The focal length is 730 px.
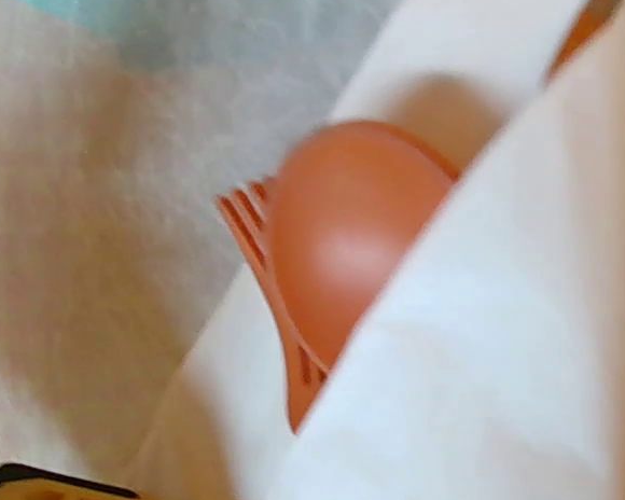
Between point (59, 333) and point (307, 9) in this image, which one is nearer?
point (307, 9)

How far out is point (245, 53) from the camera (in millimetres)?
159

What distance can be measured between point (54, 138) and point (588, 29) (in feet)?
0.716

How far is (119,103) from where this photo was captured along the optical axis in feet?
0.700

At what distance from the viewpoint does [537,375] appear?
0.085 metres

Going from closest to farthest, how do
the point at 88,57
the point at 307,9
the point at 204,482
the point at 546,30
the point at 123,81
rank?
1. the point at 546,30
2. the point at 307,9
3. the point at 204,482
4. the point at 123,81
5. the point at 88,57

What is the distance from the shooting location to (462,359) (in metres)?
0.091

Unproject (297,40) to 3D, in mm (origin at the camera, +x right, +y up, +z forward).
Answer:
(-4, 43, 144)

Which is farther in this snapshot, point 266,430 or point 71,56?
point 71,56

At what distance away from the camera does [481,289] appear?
0.089 metres

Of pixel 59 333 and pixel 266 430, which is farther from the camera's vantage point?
pixel 59 333

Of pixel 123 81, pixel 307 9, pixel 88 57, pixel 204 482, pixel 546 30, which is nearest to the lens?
pixel 546 30

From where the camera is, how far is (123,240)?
0.204 m

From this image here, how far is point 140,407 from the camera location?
7.62 inches

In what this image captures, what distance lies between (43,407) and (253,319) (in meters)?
0.158

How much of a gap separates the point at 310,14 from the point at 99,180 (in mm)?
107

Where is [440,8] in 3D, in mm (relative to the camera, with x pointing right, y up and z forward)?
(19, 41, 114)

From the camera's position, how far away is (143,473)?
190mm

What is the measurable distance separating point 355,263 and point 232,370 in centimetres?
6.2

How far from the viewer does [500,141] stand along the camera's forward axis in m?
0.090

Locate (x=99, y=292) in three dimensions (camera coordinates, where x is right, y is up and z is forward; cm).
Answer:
(-6.7, -1.1, 21.7)

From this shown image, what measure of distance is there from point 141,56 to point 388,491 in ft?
0.498

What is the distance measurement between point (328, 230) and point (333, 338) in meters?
0.016
